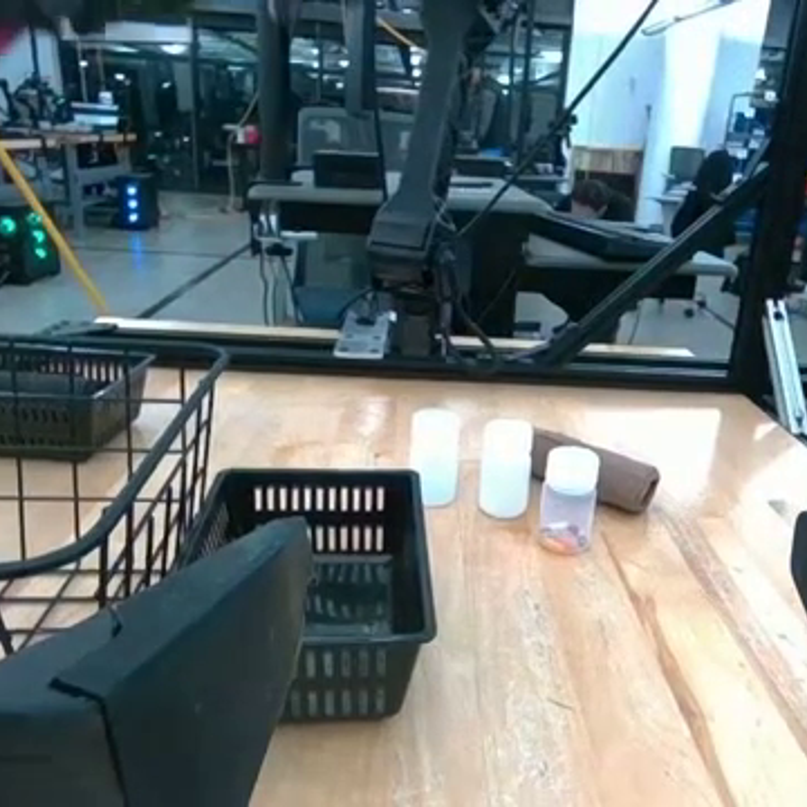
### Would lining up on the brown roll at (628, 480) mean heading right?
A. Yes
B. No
A.

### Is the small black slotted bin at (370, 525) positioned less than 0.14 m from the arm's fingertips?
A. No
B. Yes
A.

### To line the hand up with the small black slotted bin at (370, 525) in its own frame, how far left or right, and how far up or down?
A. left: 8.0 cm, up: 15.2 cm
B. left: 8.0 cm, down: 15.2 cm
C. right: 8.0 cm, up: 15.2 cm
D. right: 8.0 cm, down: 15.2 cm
B.

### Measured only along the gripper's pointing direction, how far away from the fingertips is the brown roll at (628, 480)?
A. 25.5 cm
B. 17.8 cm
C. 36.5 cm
C.

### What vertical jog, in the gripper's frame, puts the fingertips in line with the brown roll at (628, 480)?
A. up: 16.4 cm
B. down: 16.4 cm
B.

